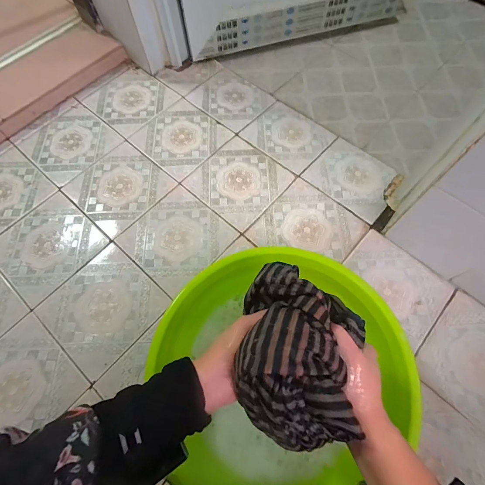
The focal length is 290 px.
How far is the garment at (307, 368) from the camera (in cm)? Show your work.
Opposite edges: (294, 264), (294, 452)
Real size: about 17.9 cm
Size in the image = 452 - 264 = 188 px
Depth = focal length * real size / size in the image = 290 * 17.9 / 188 = 27.6 cm
